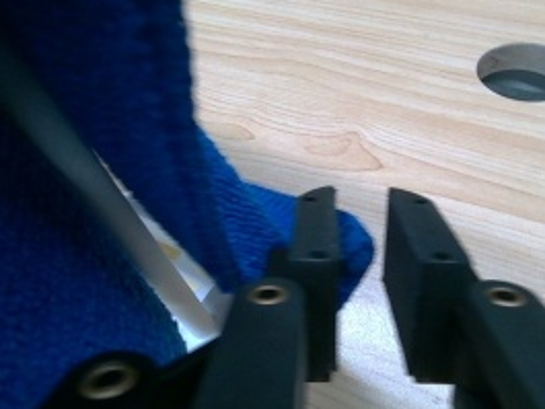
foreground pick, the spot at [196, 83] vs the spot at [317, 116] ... The spot at [317, 116]
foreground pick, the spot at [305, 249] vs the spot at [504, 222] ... The spot at [305, 249]
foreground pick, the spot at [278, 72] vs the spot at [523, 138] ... The spot at [523, 138]
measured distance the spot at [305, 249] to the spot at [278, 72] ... 19.8 cm
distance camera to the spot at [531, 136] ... 19.3 cm
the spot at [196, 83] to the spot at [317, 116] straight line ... 8.2 cm
